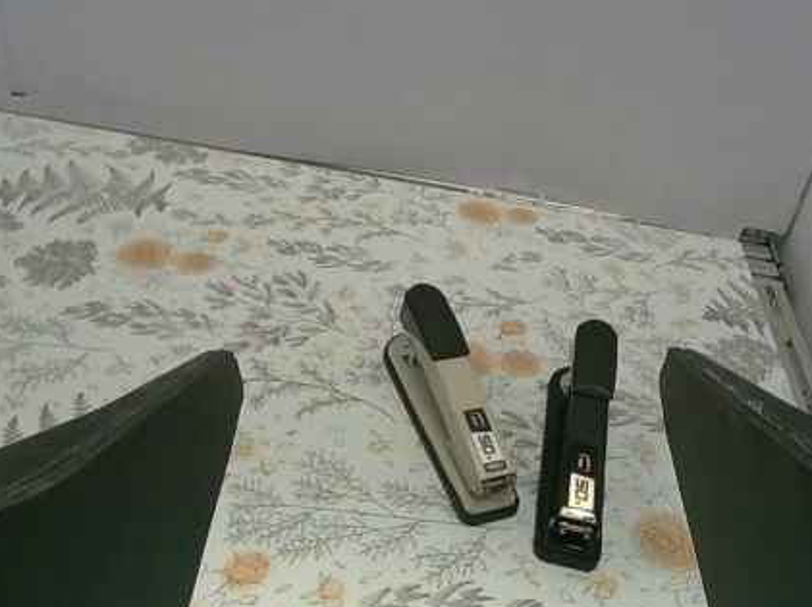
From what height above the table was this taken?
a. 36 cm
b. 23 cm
a

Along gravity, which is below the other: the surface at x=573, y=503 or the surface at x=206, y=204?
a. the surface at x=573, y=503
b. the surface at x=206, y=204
b

